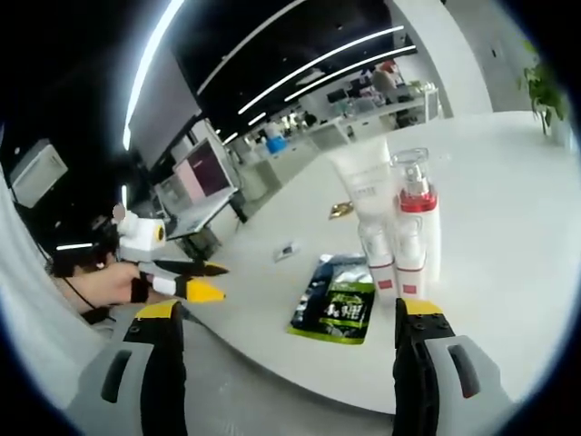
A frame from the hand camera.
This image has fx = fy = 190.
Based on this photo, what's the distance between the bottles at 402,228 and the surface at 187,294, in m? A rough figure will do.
Roughly 0.26 m in a straight line.
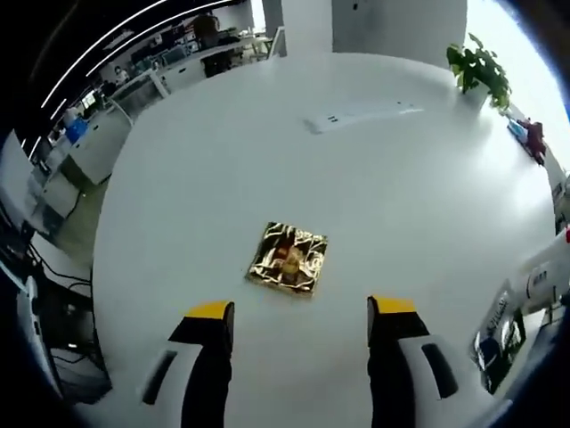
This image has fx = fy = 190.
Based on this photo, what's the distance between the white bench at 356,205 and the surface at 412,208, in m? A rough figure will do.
Roughly 0.07 m in a straight line.
